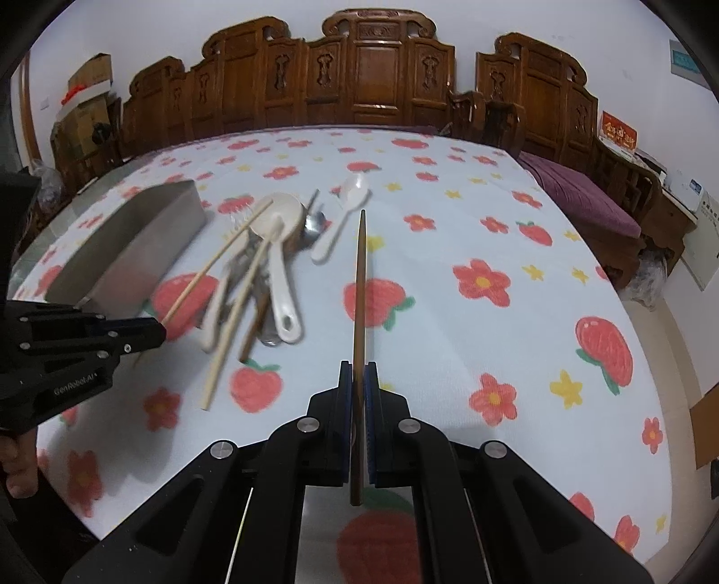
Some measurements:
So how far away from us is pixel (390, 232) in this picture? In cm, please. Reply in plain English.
Estimated at 27.0 centimeters.
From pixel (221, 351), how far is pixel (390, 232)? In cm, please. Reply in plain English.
It comes to 19.1 centimeters.
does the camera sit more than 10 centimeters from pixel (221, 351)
Yep.
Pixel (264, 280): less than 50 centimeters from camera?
Yep.
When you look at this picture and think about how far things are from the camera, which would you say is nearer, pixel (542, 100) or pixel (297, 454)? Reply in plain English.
The nearer one is pixel (297, 454).
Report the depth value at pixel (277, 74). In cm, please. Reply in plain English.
Roughly 96.8 centimeters from the viewpoint.
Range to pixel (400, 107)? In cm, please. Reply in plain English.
Somewhere near 100.8 centimeters.
